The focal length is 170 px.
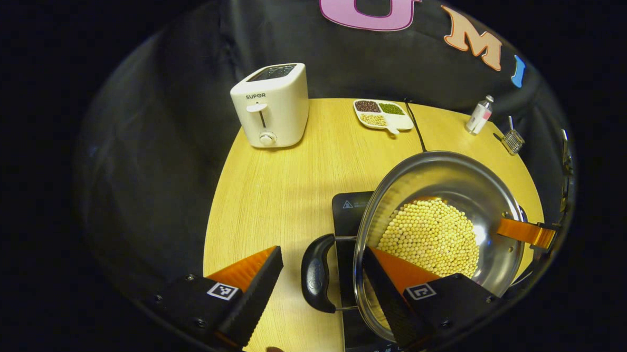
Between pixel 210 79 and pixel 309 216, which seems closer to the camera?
pixel 309 216

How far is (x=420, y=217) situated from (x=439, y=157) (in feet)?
0.296

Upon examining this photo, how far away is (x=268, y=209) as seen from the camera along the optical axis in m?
0.268

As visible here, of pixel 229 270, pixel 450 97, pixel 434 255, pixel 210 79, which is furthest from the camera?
pixel 450 97

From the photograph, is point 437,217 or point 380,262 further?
point 437,217

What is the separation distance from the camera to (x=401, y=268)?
0.091m

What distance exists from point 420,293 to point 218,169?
1.559ft

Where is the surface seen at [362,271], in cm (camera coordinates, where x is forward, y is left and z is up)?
(11.0, -3.8, -8.6)

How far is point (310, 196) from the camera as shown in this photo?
281mm

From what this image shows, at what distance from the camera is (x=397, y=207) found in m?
0.189

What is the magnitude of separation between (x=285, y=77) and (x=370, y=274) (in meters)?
0.340

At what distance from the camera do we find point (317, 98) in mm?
511

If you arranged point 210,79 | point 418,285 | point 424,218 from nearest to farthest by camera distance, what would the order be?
point 418,285 → point 424,218 → point 210,79

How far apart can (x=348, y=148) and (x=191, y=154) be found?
360 mm

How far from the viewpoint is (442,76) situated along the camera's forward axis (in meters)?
0.354

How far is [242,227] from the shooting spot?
24.8cm

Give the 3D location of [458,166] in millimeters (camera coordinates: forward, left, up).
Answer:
(157, -184, 16)

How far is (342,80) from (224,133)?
413mm

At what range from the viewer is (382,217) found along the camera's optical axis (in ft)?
0.570

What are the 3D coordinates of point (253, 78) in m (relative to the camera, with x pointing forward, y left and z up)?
(0.289, 0.132, 0.236)

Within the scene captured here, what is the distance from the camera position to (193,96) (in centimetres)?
29.1

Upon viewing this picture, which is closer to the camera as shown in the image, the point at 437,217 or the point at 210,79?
the point at 437,217

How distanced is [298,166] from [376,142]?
0.617 ft
